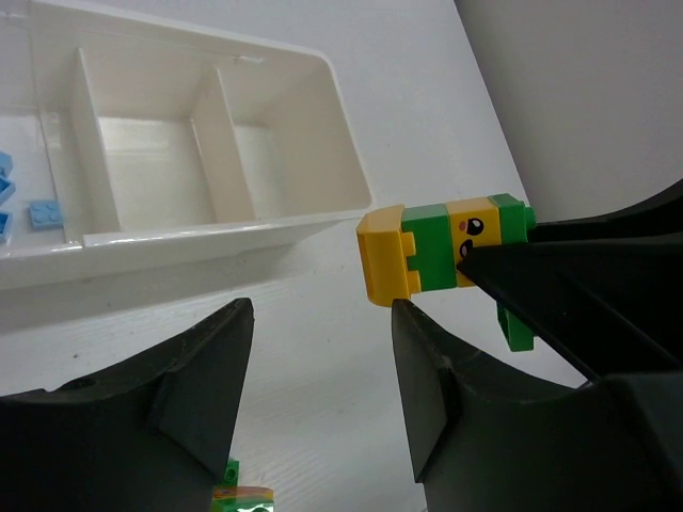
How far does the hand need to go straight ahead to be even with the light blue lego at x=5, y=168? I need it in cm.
12.3
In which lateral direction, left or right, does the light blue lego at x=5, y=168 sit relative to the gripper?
left
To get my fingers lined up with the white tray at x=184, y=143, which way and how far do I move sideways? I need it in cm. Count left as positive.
12.4
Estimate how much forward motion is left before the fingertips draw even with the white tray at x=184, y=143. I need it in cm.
20.8
